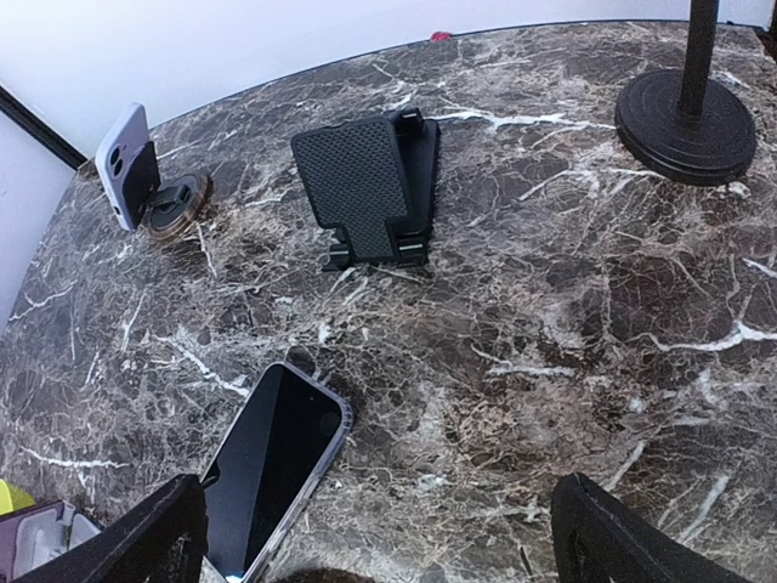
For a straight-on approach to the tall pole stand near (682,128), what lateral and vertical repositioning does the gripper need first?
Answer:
Right 0.209 meters, then up 0.095 meters.
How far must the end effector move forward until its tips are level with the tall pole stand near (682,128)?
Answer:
0.184 meters.
